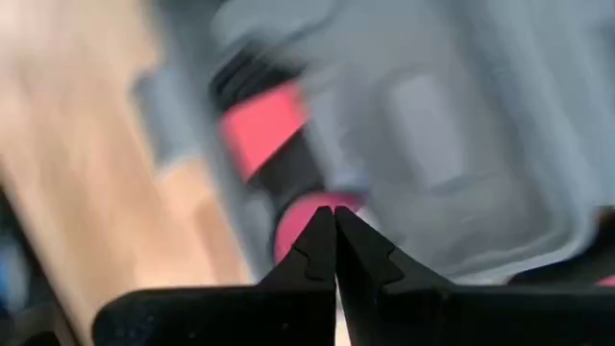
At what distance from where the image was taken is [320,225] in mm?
89

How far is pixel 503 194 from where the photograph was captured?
0.13 meters

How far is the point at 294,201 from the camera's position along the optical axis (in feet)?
0.49

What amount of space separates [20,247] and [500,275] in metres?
0.26

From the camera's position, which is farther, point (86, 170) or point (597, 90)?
point (86, 170)

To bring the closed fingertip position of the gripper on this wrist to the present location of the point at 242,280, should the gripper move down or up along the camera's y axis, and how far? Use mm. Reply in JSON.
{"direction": "down", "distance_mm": 37}

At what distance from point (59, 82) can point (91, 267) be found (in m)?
0.11

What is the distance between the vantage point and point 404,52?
0.13 meters

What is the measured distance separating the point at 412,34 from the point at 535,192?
8.3 cm

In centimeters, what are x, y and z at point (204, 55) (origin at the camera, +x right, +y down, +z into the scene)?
(-4.9, -5.7, 15.0)

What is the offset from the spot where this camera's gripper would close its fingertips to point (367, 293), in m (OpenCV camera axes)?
(0.003, 0.008, -0.040)

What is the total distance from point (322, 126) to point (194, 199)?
0.08m

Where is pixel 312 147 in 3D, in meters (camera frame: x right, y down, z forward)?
(0.004, -0.012, 0.144)

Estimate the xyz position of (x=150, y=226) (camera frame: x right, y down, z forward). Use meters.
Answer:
(-0.084, 0.029, 0.168)

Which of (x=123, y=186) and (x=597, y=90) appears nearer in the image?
(x=597, y=90)

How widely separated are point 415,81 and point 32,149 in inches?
8.37

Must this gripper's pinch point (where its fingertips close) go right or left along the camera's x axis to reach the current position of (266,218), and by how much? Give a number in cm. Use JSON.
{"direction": "left", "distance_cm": 2.9}

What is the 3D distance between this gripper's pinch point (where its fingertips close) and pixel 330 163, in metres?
0.04

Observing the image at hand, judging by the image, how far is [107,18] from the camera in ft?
0.52

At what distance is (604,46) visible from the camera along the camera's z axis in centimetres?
11.5

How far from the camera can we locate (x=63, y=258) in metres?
0.18

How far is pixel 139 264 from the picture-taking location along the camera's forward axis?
0.564 ft

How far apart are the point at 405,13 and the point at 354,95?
3.9cm

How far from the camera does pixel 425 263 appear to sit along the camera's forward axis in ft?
0.46

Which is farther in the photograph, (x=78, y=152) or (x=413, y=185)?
(x=78, y=152)
